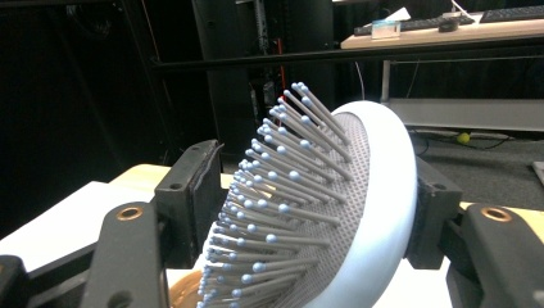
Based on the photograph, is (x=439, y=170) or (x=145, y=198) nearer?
(x=145, y=198)

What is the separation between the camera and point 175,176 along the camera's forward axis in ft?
0.27

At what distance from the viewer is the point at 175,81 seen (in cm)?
134.0

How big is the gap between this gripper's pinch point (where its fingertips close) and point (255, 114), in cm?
167.4

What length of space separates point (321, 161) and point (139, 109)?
1.51 meters

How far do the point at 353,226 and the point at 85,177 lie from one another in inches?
55.80

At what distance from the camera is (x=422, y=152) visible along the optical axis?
5.767ft

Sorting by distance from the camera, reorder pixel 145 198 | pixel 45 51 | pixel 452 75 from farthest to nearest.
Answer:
pixel 452 75 → pixel 45 51 → pixel 145 198

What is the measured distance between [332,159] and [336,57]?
36.15 inches

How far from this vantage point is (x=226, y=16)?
1421 millimetres

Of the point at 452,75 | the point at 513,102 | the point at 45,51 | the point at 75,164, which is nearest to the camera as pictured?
the point at 45,51

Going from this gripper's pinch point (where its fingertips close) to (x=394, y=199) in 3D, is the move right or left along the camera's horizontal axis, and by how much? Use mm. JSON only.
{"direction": "right", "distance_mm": 22}

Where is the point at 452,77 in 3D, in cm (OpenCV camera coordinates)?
(100.4, -42.4, 153.7)

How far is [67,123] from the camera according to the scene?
1.12 metres

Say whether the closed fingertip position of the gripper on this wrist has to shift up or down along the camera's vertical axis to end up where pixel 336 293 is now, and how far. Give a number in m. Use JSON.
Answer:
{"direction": "down", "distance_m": 0.029}

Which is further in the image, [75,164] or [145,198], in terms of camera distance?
[75,164]

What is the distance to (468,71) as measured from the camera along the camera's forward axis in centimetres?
148.8

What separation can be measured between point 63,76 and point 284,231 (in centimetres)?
134.5

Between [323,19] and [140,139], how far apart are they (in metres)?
1.11

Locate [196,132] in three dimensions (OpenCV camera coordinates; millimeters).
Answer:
(-387, -110, 1450)

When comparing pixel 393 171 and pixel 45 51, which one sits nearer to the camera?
pixel 393 171

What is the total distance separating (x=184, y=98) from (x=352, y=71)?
35.58 inches

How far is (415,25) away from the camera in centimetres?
111.1

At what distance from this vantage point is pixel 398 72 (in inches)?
58.37

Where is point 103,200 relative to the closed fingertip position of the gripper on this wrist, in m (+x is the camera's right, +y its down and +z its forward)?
(-0.277, 0.068, 0.330)

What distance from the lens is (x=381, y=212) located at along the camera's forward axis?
70 mm

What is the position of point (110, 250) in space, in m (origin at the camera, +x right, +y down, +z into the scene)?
(-0.033, 0.020, 0.058)
